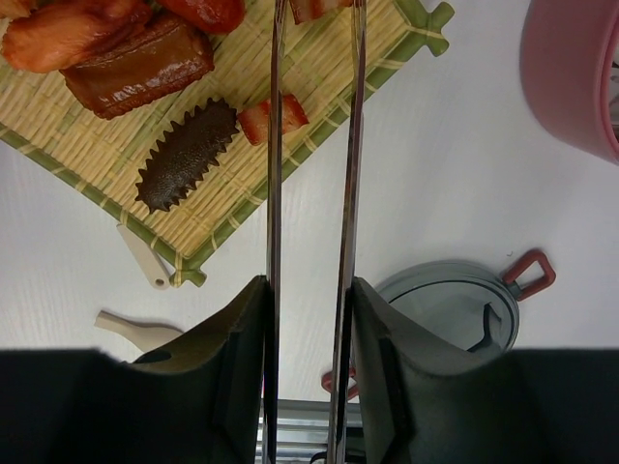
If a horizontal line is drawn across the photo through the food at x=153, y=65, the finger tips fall below it.
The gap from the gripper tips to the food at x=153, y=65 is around 13.6 cm.
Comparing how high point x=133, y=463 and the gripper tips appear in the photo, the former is lower.
